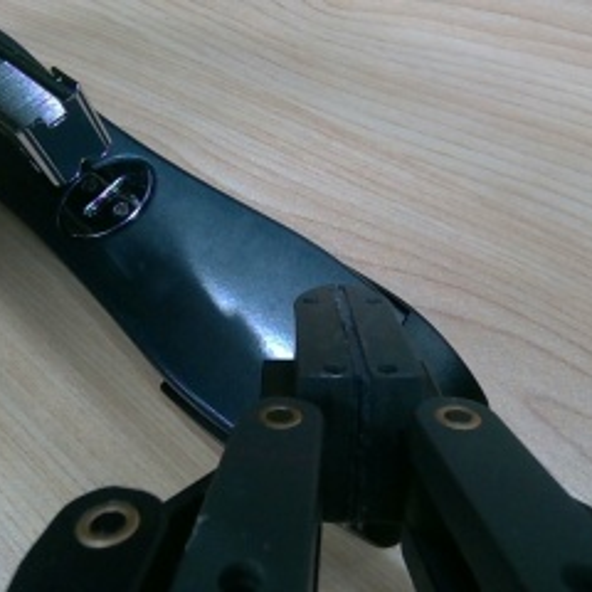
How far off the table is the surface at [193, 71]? Approximately 0.0cm
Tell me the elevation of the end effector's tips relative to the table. Approximately 2.0cm
